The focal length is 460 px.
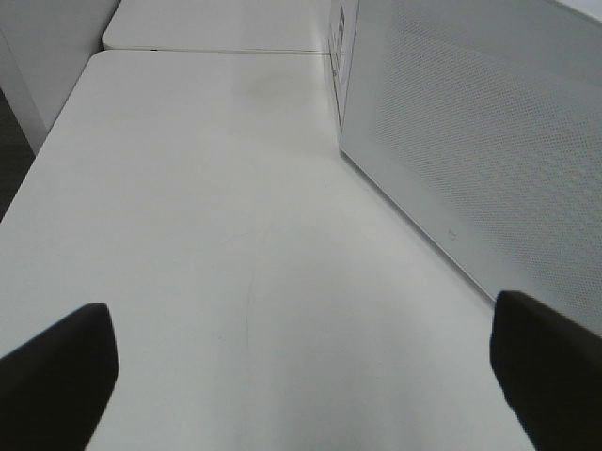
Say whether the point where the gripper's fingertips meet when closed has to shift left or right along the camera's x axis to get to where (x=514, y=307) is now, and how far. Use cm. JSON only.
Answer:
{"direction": "right", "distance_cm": 5.0}

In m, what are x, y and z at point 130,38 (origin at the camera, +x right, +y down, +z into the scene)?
(-0.261, -0.259, 0.724)

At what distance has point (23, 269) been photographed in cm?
43.0

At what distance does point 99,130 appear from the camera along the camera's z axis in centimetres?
57.0

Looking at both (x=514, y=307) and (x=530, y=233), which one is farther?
(x=530, y=233)

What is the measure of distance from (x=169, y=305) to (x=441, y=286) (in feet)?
0.811

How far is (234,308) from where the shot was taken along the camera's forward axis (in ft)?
1.341

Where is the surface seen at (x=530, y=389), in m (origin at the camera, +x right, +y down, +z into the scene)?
(0.051, 0.041, 0.104)

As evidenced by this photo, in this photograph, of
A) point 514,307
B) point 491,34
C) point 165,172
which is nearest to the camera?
point 514,307

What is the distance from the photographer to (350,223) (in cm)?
48.2

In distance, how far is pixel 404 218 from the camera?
489 mm

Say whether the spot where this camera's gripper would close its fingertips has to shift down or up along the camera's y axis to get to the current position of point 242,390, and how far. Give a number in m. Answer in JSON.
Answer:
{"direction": "down", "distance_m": 0.111}

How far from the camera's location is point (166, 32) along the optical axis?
0.740 metres

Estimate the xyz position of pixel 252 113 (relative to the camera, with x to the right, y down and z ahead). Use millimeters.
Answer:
(-61, -120, 606)

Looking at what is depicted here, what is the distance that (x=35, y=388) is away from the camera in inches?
3.43

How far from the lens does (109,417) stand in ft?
1.126

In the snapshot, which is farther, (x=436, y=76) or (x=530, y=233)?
(x=436, y=76)

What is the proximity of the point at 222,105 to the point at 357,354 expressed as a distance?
1.232ft

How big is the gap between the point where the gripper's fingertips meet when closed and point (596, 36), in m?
0.250

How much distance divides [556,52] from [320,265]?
10.16 inches

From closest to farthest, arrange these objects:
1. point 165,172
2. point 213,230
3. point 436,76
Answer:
point 436,76 → point 213,230 → point 165,172

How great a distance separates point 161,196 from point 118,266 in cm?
9.4

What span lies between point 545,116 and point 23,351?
31.5cm

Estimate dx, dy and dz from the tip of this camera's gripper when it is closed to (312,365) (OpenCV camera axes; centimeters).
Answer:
(1.1, 9.8, 25.4)

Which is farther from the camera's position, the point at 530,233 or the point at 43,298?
the point at 43,298

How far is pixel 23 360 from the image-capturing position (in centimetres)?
8.9

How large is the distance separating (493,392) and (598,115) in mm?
221
